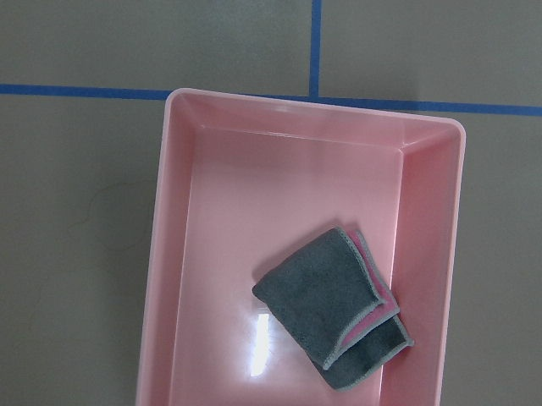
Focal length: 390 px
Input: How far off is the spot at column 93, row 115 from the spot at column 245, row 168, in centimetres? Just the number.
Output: 16.6
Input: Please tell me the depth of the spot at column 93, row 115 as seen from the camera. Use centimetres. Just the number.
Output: 40.5
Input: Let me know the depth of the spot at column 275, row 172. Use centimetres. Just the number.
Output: 41.4
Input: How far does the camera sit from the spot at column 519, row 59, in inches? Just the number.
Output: 16.9
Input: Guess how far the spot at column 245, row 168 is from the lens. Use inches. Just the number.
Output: 16.2
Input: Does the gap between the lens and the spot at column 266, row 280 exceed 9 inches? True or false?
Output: true
